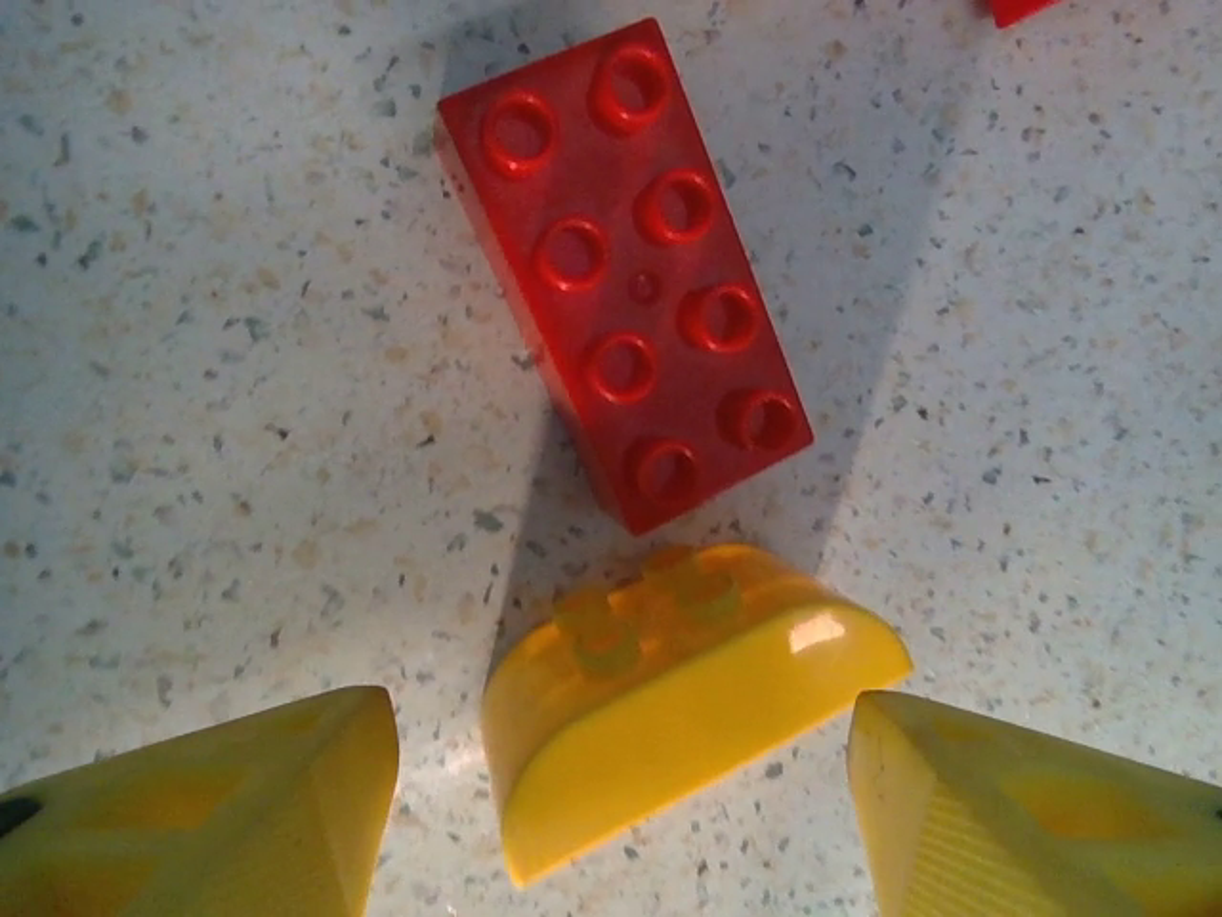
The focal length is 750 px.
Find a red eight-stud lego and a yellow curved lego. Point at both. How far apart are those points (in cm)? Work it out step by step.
Red eight-stud lego: pixel (621, 268), depth ≈ 9.8 cm
Yellow curved lego: pixel (669, 698), depth ≈ 9.8 cm
Difference across the image ≈ 5.7 cm
Depth difference = 9.8 - 9.8 = 0.0 cm
Straight-line distance = sqrt(difference across the image^2 + depth difference^2) = sqrt(5.7^2 + 0.0^2) = 5.7 cm
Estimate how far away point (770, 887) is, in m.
0.145
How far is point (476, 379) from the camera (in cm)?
11.6
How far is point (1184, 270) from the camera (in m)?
0.149
